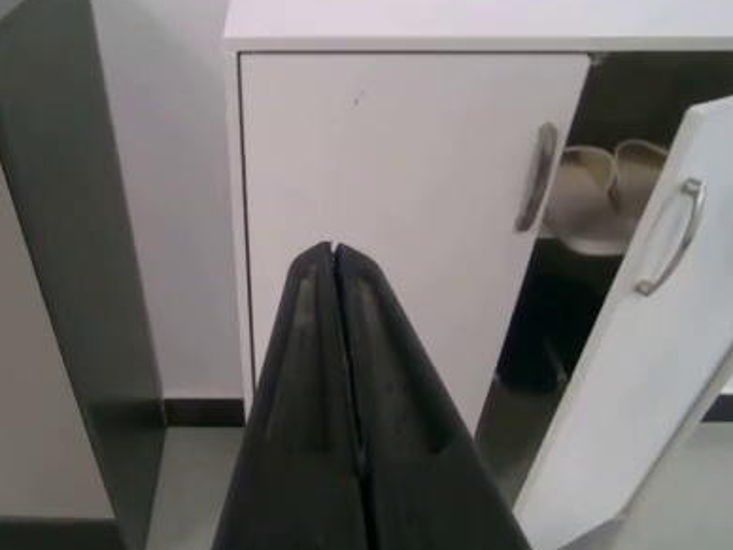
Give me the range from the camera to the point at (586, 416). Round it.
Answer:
Maybe 25in.
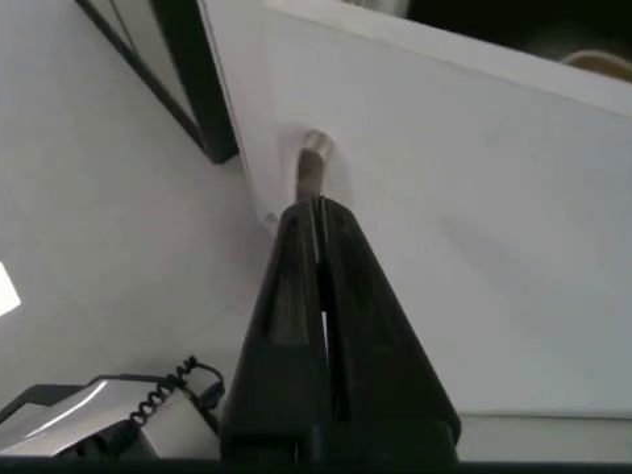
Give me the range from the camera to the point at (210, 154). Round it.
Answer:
Maybe 42in.
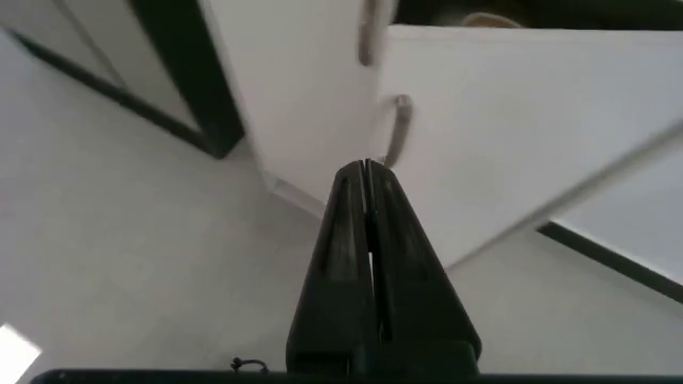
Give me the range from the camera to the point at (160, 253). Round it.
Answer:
Maybe 41in.
